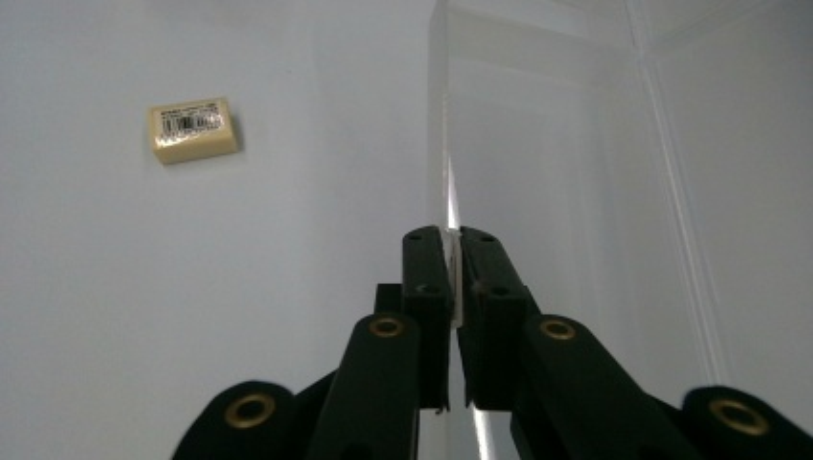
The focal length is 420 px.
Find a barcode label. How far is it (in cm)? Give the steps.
Location: (185, 121)
Edge pixels: (161, 126), (222, 116)
Size in pixels = sqrt((222 - 161)**2 + (126 - 116)**2) = 62 px
Physical size ~ 2.5 cm
Depth = focal length * physical size / size in pixels = 420 * 2.5 / 62 = 16.9 cm
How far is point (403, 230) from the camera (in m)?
0.184
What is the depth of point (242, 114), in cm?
19.8
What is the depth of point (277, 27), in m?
0.225
